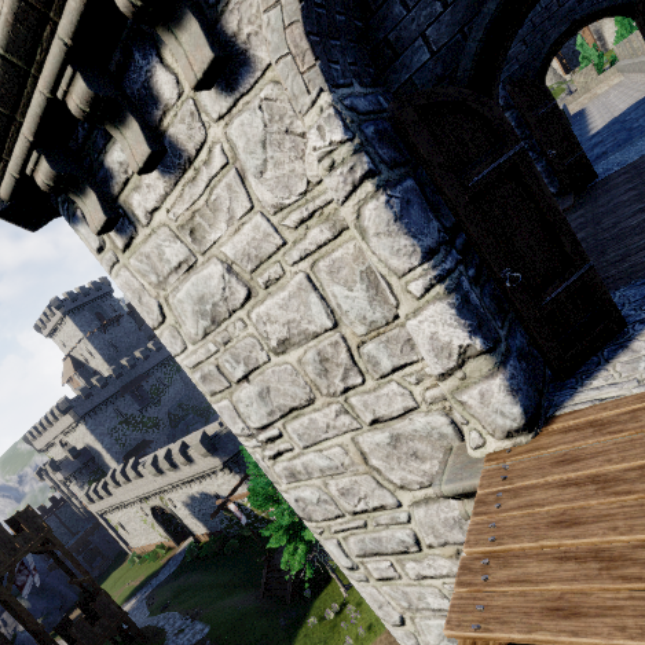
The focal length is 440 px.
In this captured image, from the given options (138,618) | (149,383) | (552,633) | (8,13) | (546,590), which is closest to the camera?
(552,633)

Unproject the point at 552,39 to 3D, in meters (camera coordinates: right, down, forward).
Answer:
(4.39, -5.39, 9.18)

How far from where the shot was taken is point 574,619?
78.0 inches

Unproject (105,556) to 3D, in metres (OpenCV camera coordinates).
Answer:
(-33.12, 35.64, 62.68)

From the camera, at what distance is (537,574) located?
2296mm

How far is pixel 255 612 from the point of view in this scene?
90.3ft

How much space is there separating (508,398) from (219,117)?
3132 millimetres

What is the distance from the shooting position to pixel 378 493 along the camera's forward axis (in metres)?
4.65

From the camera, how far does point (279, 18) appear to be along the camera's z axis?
304 centimetres

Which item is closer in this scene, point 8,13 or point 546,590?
point 546,590

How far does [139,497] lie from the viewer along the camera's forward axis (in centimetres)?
5001

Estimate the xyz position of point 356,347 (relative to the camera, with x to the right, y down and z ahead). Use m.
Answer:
(0.30, 0.24, 3.97)

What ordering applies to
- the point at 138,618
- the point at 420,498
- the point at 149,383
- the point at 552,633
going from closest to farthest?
1. the point at 552,633
2. the point at 420,498
3. the point at 138,618
4. the point at 149,383

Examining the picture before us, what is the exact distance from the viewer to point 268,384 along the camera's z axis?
184 inches

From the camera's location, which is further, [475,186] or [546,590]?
[475,186]

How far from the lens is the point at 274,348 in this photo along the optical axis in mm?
4416

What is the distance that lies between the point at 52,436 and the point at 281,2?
265ft

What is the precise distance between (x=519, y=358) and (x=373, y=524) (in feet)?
8.58

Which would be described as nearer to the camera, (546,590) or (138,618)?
(546,590)

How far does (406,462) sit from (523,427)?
1320 millimetres

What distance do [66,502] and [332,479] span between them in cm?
8179

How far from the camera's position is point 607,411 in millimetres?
3126

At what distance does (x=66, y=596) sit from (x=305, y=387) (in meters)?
72.8
